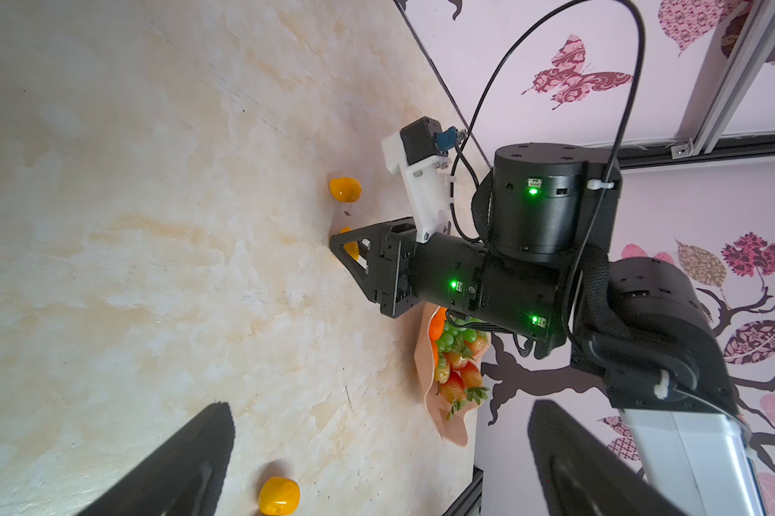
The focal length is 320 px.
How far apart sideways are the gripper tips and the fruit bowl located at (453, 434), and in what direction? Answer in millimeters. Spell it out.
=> right by one hundred thirteen millimetres
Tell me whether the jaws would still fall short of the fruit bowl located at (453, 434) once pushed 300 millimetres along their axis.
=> no
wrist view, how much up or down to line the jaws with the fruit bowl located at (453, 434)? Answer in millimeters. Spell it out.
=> down by three hundred fifty-five millimetres
